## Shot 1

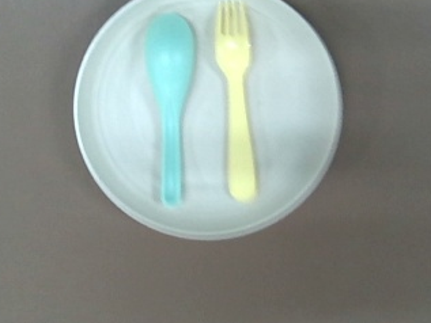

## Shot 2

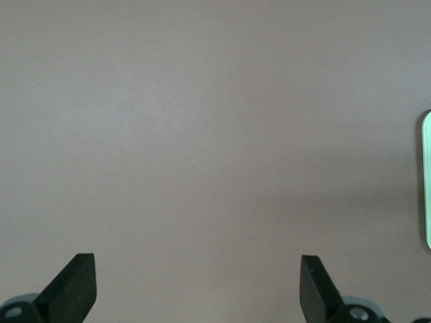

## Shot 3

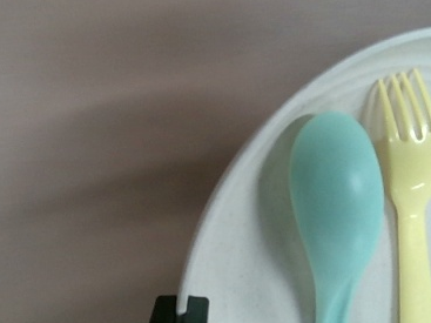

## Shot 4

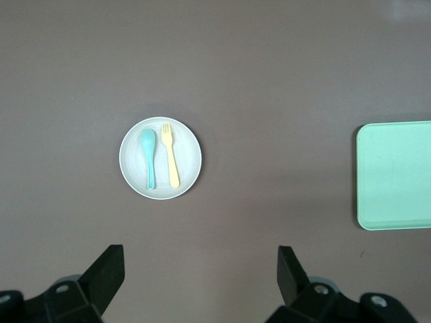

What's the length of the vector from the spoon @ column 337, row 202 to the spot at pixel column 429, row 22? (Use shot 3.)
Around 212 millimeters.

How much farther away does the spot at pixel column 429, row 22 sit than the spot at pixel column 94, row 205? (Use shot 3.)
Around 45 millimeters.

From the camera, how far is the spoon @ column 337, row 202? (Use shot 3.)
Around 153 millimeters.

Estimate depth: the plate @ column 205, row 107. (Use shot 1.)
Around 405 millimeters.

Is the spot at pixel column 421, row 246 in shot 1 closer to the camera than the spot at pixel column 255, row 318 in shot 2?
Yes.

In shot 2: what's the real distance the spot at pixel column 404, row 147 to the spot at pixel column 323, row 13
Around 277 millimeters.

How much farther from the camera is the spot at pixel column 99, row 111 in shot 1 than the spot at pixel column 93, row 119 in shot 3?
145 millimeters.

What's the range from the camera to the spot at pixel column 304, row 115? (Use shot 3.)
Around 159 millimeters.

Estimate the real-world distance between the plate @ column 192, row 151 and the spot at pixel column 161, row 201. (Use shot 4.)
Around 147 millimeters.

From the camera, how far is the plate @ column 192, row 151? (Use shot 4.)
Around 641 millimeters.

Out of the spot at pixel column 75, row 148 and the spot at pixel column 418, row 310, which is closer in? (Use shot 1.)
The spot at pixel column 75, row 148.

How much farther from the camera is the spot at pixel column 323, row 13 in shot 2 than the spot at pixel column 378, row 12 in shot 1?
209 millimeters.

